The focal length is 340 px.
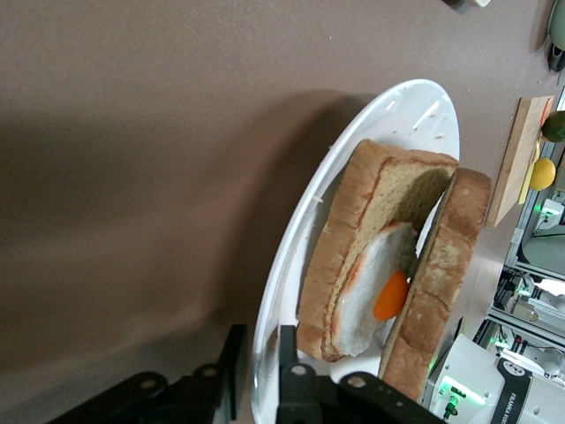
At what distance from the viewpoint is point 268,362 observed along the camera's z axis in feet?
0.468

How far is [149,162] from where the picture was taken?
0.112m

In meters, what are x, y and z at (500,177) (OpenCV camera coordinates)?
(0.397, -0.072, 0.627)

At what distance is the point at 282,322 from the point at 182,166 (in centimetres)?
9.2

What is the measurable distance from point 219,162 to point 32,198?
0.062 m

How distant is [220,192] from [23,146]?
66mm

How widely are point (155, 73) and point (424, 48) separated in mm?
210

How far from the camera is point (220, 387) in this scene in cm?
11.0

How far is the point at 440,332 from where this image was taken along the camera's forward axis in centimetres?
16.3

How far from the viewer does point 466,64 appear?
320mm

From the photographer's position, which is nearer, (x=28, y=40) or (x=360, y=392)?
(x=28, y=40)

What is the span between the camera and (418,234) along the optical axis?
22.4cm

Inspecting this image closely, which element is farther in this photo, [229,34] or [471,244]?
[471,244]

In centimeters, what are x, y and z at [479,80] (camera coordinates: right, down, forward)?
(21.1, -14.7, 36.9)

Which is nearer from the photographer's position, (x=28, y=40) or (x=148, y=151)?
(x=28, y=40)

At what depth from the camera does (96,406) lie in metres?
0.099

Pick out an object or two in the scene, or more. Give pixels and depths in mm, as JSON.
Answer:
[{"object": "fried egg", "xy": [377, 291], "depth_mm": 197}]

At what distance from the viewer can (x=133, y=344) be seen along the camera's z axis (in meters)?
0.126
